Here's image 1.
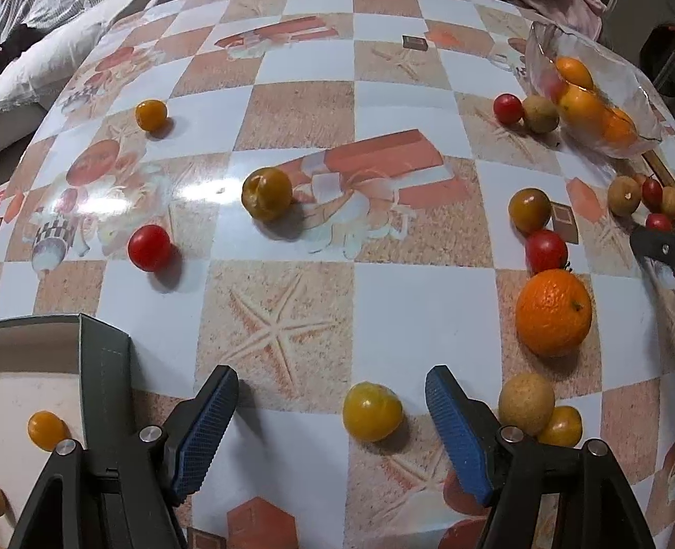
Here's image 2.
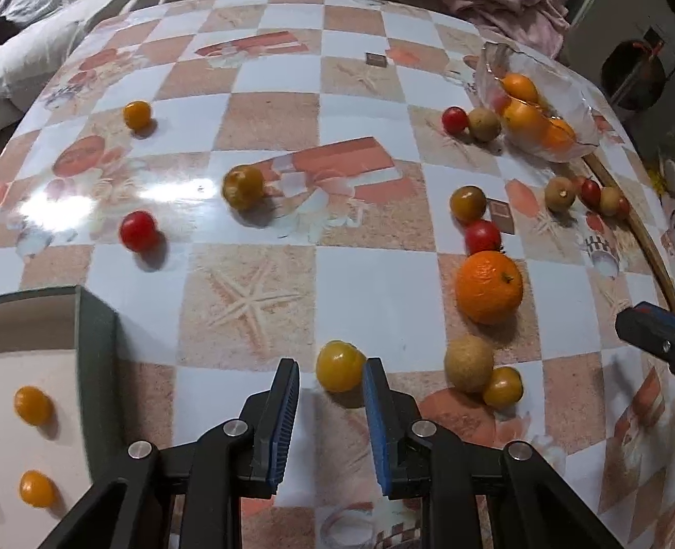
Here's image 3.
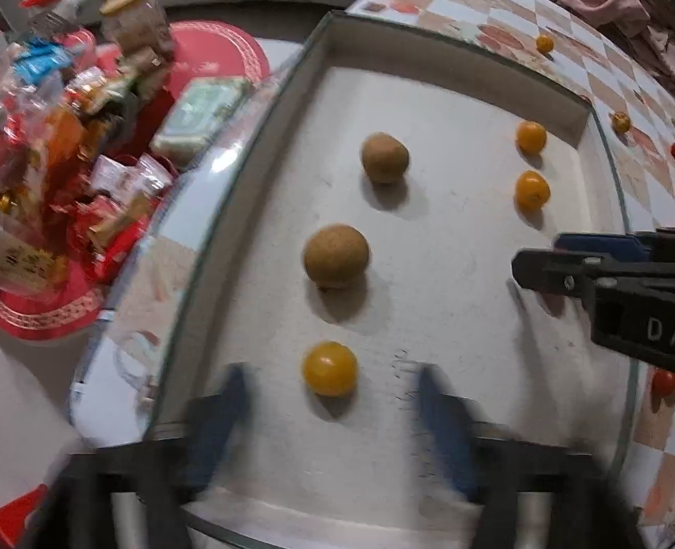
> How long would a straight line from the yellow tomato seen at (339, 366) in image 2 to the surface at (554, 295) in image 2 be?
Roughly 14.9 cm in a straight line.
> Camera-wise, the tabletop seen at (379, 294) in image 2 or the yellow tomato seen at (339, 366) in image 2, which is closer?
Looks like the yellow tomato.
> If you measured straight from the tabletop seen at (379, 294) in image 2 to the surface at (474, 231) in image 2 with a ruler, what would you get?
They're about 6.3 cm apart.
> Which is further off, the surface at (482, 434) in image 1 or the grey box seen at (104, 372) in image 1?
Farther: the grey box seen at (104, 372) in image 1
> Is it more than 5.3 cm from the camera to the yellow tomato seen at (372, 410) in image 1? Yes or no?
yes
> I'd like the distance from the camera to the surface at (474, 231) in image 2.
I'd say 16.0 cm.
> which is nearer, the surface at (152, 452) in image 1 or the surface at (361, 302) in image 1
The surface at (152, 452) in image 1 is nearer the lens.
